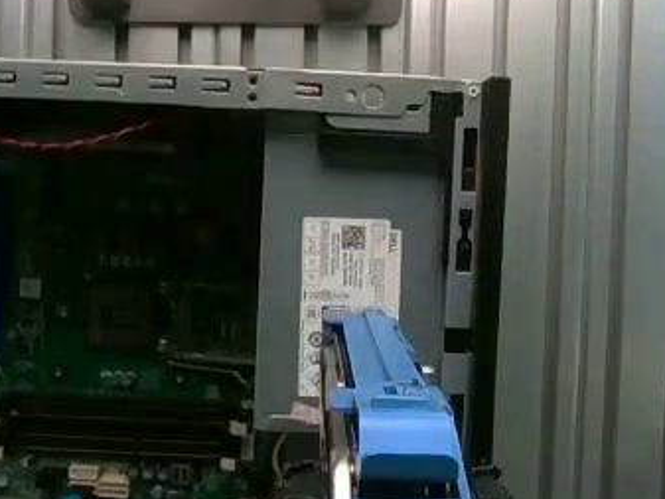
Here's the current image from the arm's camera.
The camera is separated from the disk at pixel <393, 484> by 0.139 metres.
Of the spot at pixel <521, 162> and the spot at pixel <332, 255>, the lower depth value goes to the spot at pixel <332, 255>.
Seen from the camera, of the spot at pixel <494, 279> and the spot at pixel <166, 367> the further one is the spot at pixel <166, 367>.
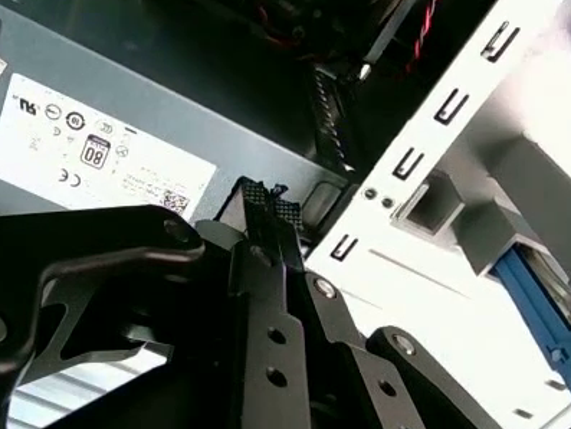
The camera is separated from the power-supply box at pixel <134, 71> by 0.191 metres.
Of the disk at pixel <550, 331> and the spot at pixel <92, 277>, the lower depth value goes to the spot at pixel <92, 277>.
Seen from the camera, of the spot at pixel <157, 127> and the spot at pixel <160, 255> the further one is the spot at pixel <157, 127>.
